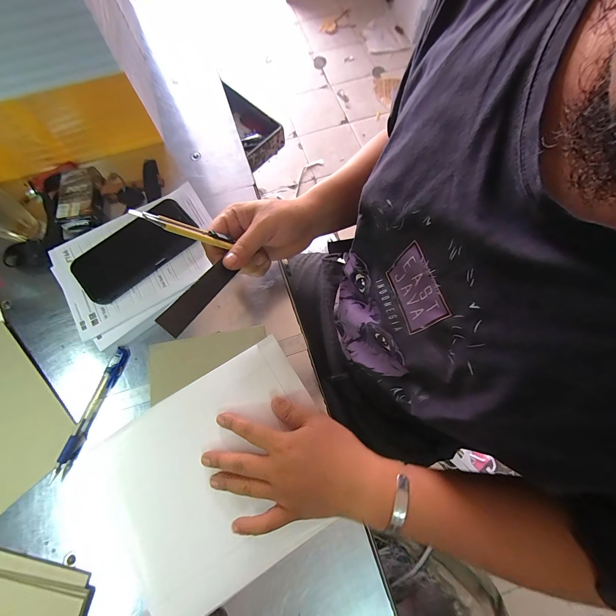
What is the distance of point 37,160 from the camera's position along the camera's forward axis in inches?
17.40

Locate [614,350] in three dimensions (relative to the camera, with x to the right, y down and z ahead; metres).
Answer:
(0.147, 0.021, 0.138)

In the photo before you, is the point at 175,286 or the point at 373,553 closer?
the point at 373,553

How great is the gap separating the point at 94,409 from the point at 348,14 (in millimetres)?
2087

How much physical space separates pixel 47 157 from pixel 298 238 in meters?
0.430

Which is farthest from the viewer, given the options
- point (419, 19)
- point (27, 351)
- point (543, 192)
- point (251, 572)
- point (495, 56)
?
point (419, 19)

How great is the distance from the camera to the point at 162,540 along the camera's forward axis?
0.316m

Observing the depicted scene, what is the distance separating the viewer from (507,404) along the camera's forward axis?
18.3 centimetres

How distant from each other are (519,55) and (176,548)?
1.634 ft

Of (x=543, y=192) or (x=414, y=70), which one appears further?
(x=414, y=70)

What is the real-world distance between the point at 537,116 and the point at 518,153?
0.017 metres

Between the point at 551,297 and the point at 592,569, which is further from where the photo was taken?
the point at 592,569

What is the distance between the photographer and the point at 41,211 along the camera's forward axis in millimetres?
457

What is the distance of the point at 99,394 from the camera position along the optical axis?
1.176ft

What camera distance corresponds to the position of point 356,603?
299 millimetres

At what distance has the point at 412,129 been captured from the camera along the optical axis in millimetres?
221

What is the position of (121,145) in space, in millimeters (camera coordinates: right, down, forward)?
(-302, -263, 466)

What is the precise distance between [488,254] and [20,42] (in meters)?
0.538

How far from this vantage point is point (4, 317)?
387mm

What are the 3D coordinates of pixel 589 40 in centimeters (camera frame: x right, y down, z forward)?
(12.8, -12.1, 13.1)

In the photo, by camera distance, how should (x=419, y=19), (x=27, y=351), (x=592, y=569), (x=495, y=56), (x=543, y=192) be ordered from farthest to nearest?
(x=419, y=19), (x=27, y=351), (x=592, y=569), (x=495, y=56), (x=543, y=192)

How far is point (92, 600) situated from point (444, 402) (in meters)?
0.409

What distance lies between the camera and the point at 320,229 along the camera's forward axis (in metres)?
0.359
